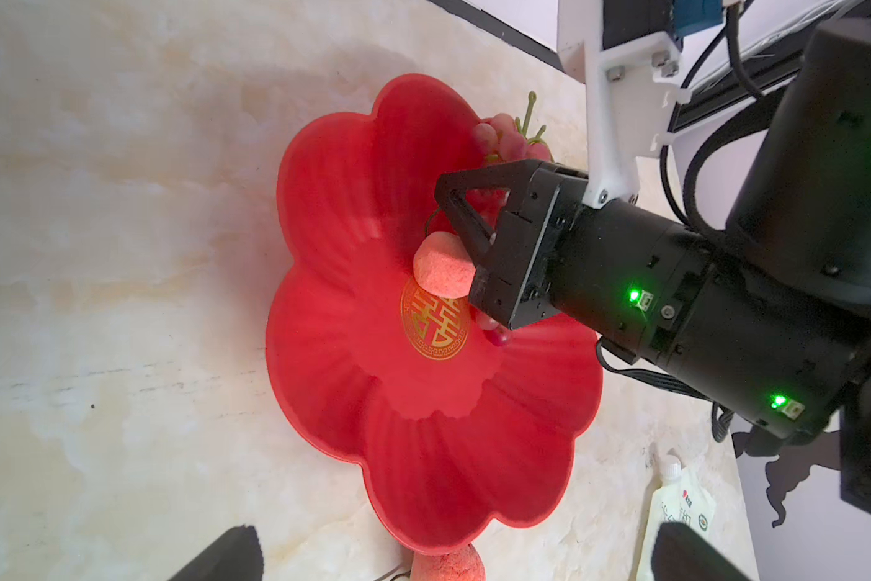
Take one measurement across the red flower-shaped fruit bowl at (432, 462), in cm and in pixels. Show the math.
True span ~ 22.7 cm
Opposite edges: (305, 127), (523, 527)
Apparent span = sqrt((523 - 305)**2 + (527 - 127)**2) = 456 px
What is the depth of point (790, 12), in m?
0.54
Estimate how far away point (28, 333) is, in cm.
15.7
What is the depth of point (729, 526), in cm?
55.9
